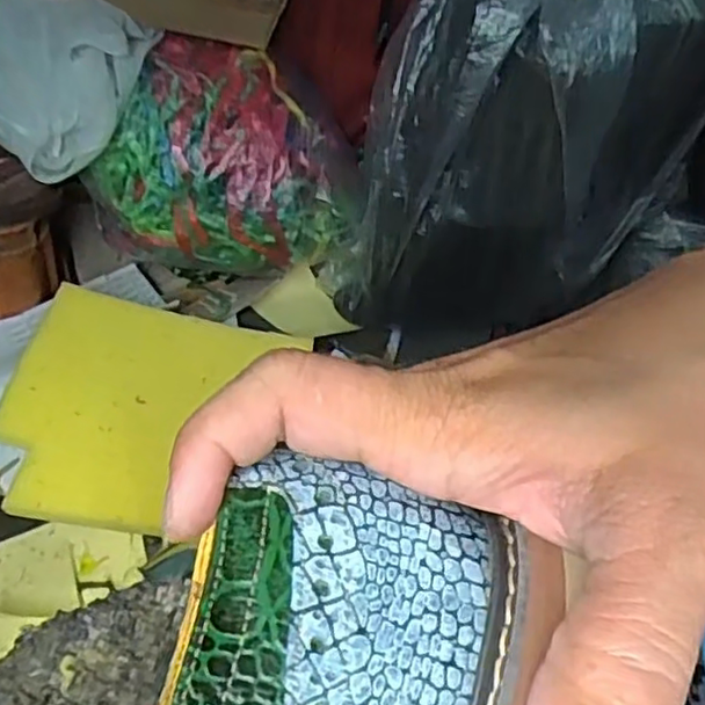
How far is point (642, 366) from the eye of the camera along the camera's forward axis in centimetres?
16.6

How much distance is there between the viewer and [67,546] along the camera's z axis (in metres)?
0.800

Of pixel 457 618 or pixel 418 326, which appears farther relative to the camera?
pixel 418 326

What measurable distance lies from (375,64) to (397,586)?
2.457 feet

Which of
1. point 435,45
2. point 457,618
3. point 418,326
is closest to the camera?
point 457,618

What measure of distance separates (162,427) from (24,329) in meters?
0.237

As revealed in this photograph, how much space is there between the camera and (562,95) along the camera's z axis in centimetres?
63.6

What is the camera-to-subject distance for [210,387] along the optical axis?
752 millimetres

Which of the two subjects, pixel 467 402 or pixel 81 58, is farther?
pixel 81 58

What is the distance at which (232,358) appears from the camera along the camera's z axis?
76.7 cm

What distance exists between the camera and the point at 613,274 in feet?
2.981

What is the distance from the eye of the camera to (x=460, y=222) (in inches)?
29.13

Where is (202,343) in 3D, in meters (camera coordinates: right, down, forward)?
(-0.152, -0.009, 0.765)

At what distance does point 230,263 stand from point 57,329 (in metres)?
0.187

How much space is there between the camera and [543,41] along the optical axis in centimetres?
60.4

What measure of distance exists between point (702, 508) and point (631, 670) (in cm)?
3.4

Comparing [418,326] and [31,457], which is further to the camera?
[418,326]

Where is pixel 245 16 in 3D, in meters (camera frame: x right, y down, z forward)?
(-0.104, -0.325, 0.728)

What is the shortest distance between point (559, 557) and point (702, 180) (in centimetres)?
83.3

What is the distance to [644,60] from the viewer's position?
0.640 m

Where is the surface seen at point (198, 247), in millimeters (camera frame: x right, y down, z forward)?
(-160, -110, 786)

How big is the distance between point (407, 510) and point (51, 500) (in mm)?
560

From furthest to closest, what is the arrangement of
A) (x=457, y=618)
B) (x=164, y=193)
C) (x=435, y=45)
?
(x=164, y=193) → (x=435, y=45) → (x=457, y=618)
